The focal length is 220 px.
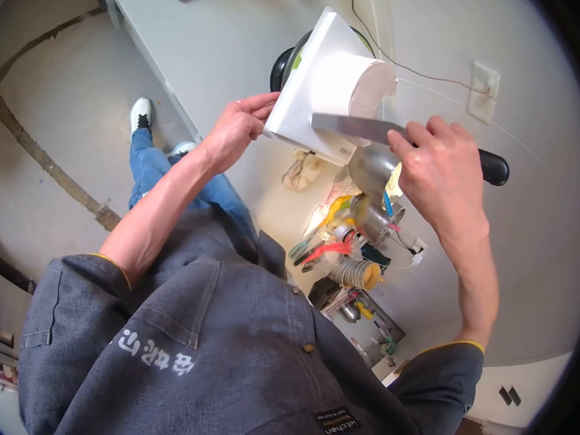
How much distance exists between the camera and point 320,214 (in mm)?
861

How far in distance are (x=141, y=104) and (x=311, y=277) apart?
1351 mm

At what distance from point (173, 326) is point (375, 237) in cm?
89.1

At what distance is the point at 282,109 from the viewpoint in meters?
0.332

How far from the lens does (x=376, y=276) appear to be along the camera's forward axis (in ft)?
4.213

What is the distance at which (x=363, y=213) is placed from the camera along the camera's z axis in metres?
0.970

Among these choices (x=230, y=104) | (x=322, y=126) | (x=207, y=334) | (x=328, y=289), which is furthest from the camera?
(x=328, y=289)

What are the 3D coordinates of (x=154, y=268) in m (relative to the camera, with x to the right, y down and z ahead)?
(-0.203, 0.080, 0.288)

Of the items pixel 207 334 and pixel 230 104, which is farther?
pixel 230 104

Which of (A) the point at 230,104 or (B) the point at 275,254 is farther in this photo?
(B) the point at 275,254

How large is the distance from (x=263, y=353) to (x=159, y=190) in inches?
9.07

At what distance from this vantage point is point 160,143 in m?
1.002

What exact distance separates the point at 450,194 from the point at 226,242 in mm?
345

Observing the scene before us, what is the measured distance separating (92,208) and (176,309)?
1.325 m

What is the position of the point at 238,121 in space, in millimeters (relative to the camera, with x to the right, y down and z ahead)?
(-67, -129, 275)

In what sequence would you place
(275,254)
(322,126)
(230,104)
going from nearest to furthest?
(230,104), (322,126), (275,254)

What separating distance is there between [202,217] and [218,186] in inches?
12.54

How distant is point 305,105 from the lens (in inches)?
13.59

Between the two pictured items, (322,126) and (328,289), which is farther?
(328,289)

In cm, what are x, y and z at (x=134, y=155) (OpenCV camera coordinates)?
(-56.7, -23.0, 65.6)

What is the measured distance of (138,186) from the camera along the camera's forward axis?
1.404ft

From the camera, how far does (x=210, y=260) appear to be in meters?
0.269

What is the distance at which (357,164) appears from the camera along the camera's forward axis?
0.671 metres
